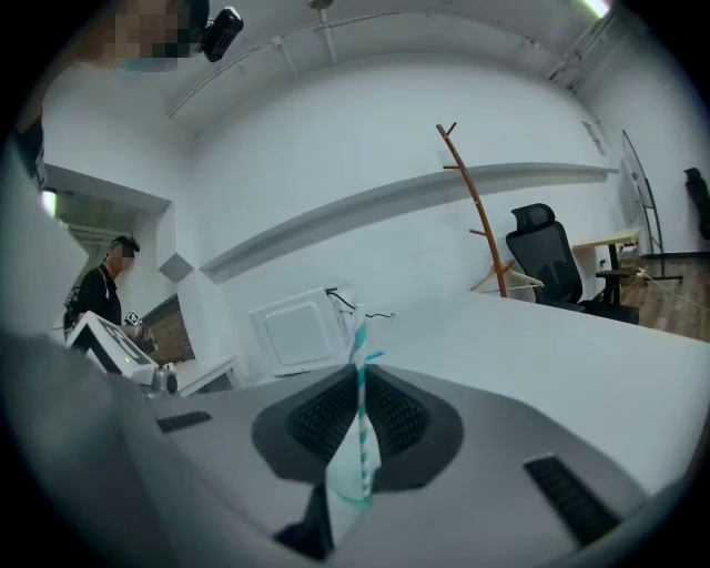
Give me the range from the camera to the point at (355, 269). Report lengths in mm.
The point at (355, 269) sits about 1071 millimeters away.
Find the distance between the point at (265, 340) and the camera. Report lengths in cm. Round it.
Maybe 49 centimeters.
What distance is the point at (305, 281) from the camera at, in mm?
Depth: 1100 millimeters.
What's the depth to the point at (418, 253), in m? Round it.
Estimated at 1.03 meters.
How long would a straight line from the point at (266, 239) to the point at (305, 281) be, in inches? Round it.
16 inches
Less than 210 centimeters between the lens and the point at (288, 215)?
Yes
